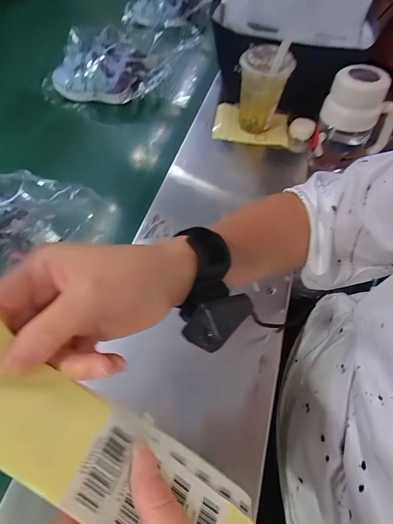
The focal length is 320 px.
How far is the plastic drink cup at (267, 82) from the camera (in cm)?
58.2
